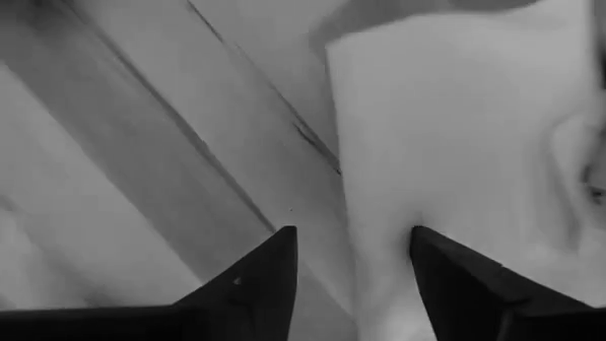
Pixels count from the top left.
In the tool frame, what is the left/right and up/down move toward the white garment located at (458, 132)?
right by 0.031m; up by 0.034m
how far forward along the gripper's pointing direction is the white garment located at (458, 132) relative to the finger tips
0.013m
